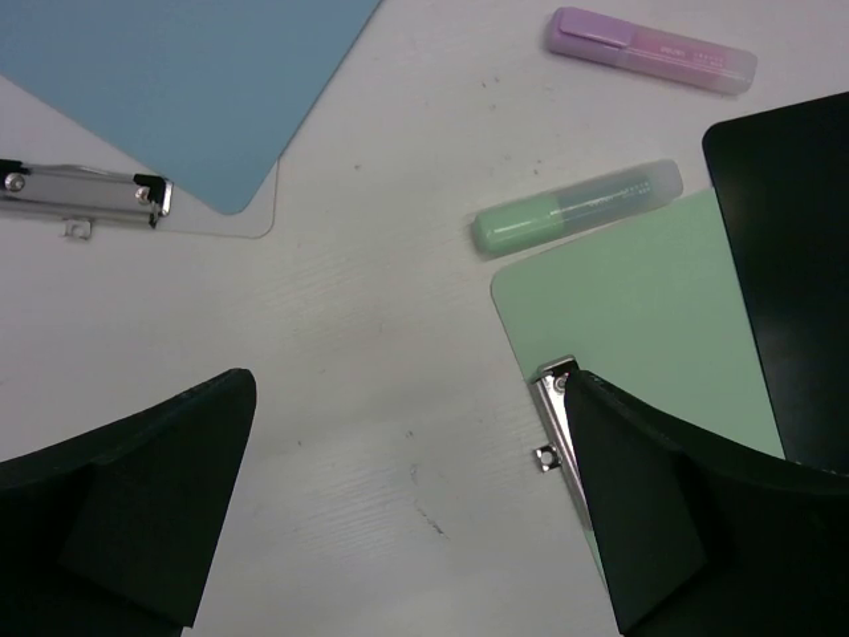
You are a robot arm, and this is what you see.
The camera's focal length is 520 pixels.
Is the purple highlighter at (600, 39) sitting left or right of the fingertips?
right
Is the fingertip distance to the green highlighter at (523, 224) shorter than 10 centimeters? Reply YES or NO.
NO
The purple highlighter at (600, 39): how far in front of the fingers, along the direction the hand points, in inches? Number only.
8.7
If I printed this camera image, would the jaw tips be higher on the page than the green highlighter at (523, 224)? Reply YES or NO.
NO
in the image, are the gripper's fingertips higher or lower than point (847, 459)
higher
